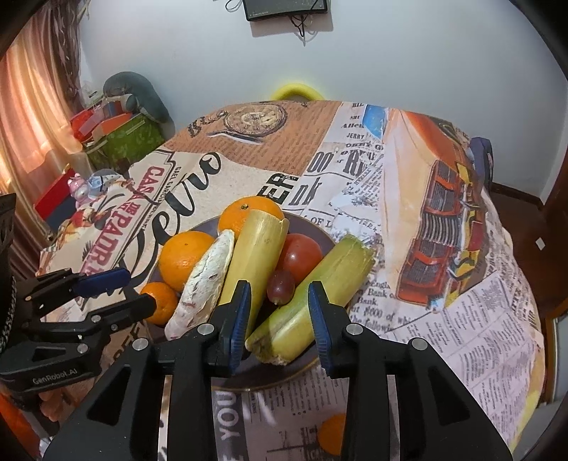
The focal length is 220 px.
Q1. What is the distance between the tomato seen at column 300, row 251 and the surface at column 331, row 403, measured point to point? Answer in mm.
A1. The tomato seen at column 300, row 251 and the surface at column 331, row 403 sit about 125 mm from each other.

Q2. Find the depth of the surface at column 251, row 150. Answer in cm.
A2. From the viewpoint of this photo, the surface at column 251, row 150 is 36.4 cm away.

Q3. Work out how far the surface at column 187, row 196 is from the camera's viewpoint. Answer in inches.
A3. The surface at column 187, row 196 sits 11.9 in from the camera.

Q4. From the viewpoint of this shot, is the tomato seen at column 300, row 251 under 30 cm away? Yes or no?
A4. yes

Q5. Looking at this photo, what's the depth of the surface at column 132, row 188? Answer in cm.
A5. Looking through the camera, the surface at column 132, row 188 is about 33.9 cm away.

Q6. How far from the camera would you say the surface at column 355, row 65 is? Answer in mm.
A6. From the lens, the surface at column 355, row 65 is about 806 mm away.

